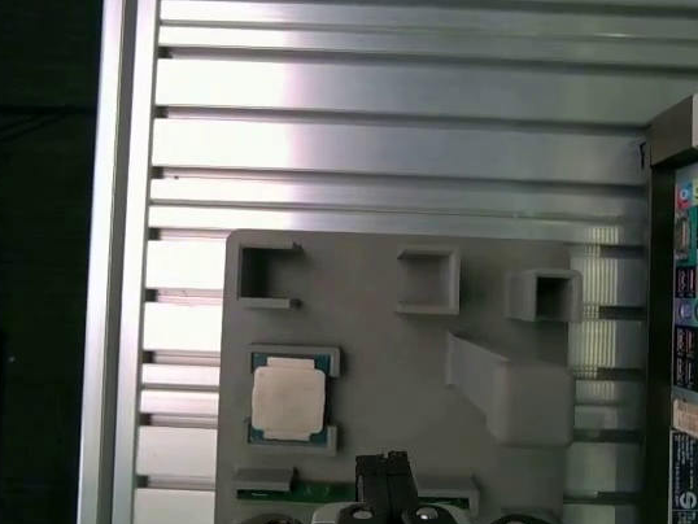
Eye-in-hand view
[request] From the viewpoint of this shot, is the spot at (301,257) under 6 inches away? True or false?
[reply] False
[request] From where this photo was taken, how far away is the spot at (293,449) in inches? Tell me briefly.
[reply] Close to 12.1 inches.
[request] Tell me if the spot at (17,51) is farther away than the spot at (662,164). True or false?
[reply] True
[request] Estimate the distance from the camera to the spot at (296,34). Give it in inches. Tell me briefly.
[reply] Its depth is about 13.4 inches.
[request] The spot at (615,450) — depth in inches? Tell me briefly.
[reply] 12.8 inches.
